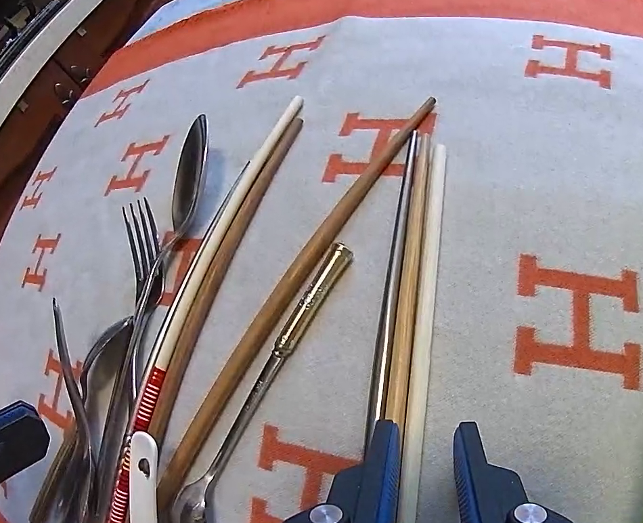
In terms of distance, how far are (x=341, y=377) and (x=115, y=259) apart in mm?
159

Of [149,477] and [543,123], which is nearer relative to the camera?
[149,477]

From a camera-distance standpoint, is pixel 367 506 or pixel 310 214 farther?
pixel 310 214

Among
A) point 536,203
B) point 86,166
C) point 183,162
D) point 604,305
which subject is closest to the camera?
point 604,305

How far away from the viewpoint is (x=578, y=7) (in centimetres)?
19.7

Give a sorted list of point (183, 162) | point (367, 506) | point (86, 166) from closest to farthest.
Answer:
point (367, 506), point (183, 162), point (86, 166)

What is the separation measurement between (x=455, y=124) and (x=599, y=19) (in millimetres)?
142

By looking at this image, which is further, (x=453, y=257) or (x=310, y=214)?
(x=310, y=214)

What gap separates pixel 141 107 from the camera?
0.303m

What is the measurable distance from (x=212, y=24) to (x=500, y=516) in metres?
0.411

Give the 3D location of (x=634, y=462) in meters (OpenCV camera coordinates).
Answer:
(0.097, 0.062, 0.092)

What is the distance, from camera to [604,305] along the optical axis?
118 mm

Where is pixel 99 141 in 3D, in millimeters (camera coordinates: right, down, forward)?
(-194, -107, 310)

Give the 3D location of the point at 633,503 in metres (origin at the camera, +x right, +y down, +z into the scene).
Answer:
(0.095, 0.074, 0.086)

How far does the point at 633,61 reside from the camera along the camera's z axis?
16.4cm

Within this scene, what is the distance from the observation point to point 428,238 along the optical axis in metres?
0.152

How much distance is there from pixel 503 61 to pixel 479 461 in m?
0.195

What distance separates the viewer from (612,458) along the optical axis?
0.313 ft

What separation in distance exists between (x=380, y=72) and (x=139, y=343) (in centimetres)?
18.4

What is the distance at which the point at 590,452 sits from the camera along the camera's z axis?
0.100 m

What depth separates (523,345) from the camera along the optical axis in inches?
4.87

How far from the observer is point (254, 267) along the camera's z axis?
7.05 inches

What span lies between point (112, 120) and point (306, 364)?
298 mm
